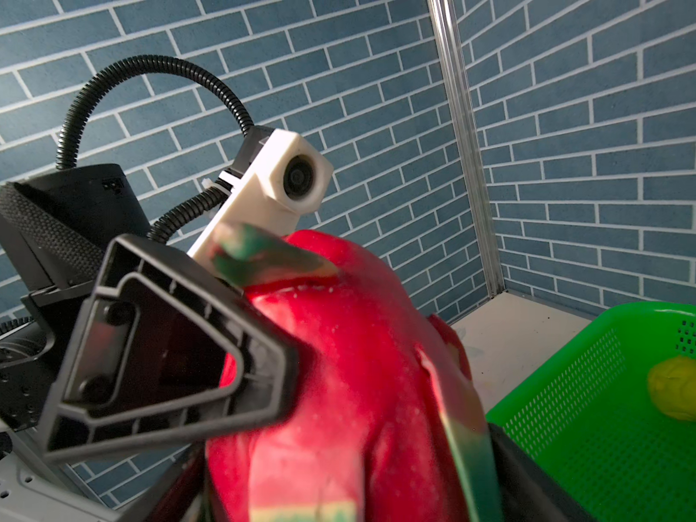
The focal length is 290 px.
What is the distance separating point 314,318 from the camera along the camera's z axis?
0.235ft

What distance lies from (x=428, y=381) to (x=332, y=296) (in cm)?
3.1

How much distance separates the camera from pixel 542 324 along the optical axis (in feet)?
2.031

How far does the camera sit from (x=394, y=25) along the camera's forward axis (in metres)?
0.623

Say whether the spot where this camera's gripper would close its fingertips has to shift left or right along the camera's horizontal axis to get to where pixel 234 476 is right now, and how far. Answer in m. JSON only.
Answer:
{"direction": "left", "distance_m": 0.023}

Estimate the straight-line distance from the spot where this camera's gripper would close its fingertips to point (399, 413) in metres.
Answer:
0.038

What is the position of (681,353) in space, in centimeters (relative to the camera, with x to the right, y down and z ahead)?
(47.2, 12.1, 41.3)

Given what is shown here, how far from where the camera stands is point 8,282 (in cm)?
46.1

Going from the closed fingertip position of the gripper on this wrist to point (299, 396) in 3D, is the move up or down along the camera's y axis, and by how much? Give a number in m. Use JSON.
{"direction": "up", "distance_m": 0.027}

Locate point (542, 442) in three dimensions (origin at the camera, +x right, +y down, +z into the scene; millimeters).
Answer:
(260, 227, 385)

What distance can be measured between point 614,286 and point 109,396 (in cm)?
74.1

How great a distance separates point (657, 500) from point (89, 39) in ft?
3.062

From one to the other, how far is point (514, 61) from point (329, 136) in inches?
14.43

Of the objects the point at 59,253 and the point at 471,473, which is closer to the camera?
the point at 471,473

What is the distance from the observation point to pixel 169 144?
20.15 inches

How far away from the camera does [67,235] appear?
0.134 meters

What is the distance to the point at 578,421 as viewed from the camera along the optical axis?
1.333 ft

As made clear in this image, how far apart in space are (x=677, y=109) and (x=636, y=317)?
26.9 cm

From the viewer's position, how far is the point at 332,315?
0.073 m

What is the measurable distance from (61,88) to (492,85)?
75.7 centimetres

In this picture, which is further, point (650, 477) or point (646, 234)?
point (646, 234)

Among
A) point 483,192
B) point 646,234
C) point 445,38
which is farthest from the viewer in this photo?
point 483,192

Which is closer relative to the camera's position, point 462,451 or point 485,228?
point 462,451

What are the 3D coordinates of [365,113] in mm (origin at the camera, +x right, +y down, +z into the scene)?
(37, -289, 631)

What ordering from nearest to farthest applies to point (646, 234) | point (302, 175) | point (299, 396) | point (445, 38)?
point (299, 396)
point (302, 175)
point (646, 234)
point (445, 38)

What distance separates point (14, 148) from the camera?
0.443 m

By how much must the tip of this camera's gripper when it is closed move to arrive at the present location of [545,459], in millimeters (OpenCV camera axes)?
(263, 193, 289)
